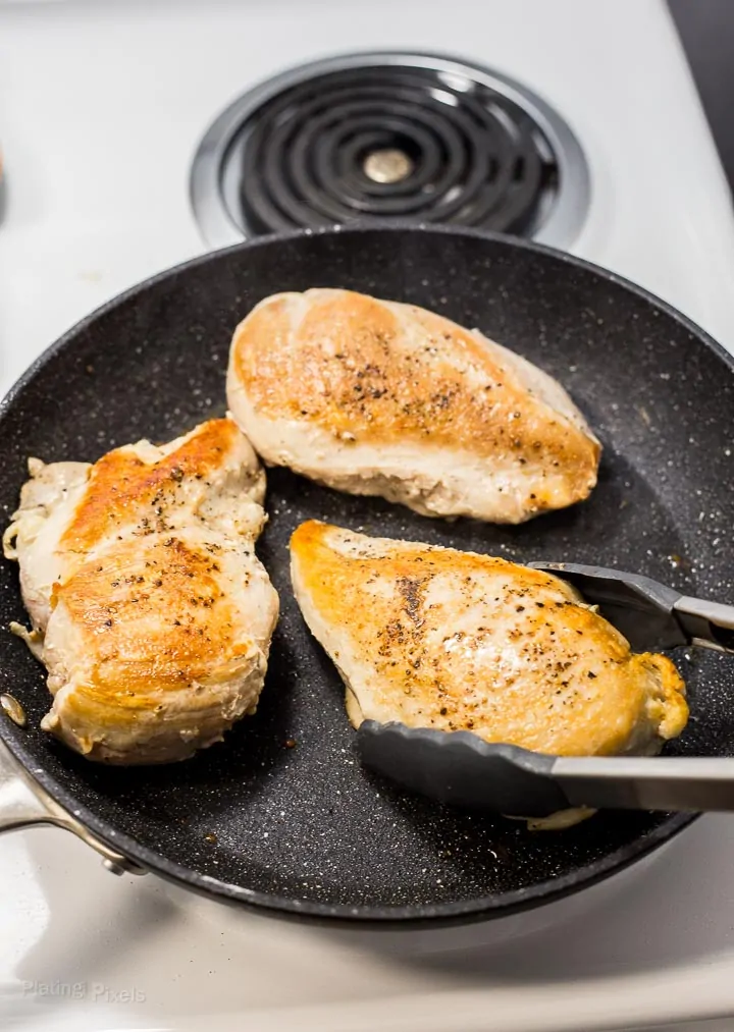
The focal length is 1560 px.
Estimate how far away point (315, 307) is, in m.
0.70
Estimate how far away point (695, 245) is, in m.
0.78
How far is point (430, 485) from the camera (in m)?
0.68
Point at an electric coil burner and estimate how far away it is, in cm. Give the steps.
Location: (389, 152)
Endpoints: (197, 152), (581, 155)
Span in pixels = sqrt((581 - 197)^2 + (155 - 152)^2) = 384 px
Actual span ≈ 20.0 cm
Depth = focal length * actual span / span in pixels = 1560 * 20.0 / 384 = 81.2 cm
